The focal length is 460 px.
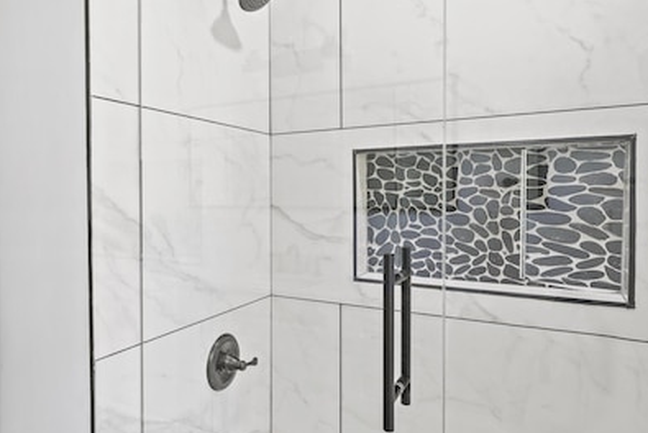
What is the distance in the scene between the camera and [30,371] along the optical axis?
1.01 metres

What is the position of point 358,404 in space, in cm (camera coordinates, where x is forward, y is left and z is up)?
(122, -8, -48)

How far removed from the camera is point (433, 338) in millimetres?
1163

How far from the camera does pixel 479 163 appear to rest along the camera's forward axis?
1079 millimetres

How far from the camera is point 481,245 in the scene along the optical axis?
109cm

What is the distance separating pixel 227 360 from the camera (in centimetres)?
119

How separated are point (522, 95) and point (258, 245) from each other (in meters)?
0.69

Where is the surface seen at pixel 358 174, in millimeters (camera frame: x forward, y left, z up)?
(1127, -75, 102)

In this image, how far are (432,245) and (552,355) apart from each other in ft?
1.11

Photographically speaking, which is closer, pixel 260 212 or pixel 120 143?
pixel 120 143

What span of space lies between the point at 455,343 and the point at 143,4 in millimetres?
1075

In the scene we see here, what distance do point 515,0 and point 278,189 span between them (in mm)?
669

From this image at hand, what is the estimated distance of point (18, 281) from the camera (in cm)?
102

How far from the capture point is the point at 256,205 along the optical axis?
1172 millimetres

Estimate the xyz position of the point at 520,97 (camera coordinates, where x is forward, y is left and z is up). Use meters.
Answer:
(1.07, -0.41, 0.26)

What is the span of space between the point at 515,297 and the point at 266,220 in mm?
592

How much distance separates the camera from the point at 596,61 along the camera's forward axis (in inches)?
40.4

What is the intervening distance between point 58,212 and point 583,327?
115cm

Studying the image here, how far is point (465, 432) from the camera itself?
3.88 ft
